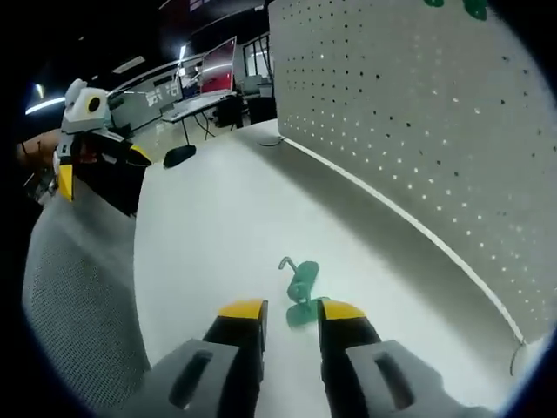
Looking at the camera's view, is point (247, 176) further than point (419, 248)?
Yes

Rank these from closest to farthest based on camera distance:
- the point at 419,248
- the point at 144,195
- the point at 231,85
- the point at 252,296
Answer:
the point at 252,296 < the point at 419,248 < the point at 144,195 < the point at 231,85

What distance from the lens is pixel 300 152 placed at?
0.38 metres

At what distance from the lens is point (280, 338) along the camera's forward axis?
139 mm

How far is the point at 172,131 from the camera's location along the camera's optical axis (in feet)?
10.72

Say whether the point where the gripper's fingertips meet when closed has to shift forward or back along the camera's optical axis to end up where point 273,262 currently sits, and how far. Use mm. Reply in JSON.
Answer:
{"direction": "forward", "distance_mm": 71}

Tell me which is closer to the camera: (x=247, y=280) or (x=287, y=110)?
(x=247, y=280)

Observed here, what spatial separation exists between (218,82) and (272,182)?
0.61m

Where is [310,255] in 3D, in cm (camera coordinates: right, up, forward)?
(2.3, -4.7, 20.3)

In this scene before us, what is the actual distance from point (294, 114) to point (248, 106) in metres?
2.67

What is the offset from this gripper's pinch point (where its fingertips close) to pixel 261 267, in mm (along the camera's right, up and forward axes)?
(-42, -3, 67)

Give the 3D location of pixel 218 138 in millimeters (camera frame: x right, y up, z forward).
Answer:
(-226, 239, 512)

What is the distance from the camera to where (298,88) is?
294mm

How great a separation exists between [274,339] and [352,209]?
0.19m

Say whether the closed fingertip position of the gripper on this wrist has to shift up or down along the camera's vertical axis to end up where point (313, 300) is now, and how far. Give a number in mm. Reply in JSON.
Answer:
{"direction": "down", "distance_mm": 26}

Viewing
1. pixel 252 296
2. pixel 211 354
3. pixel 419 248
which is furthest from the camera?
pixel 419 248

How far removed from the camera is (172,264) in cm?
19.8

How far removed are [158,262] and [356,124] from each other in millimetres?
342

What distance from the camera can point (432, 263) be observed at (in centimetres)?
17.5

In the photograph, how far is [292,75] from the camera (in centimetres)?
28.5

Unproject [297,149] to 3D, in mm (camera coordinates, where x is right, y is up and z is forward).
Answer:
(16, 146, 398)

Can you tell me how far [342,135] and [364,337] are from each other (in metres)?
0.28

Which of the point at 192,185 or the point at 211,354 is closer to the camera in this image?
the point at 211,354

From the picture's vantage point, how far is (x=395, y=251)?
196 mm

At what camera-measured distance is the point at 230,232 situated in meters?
0.23

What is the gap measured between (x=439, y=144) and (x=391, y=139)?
0.223 feet

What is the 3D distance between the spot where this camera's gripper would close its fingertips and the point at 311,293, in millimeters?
49
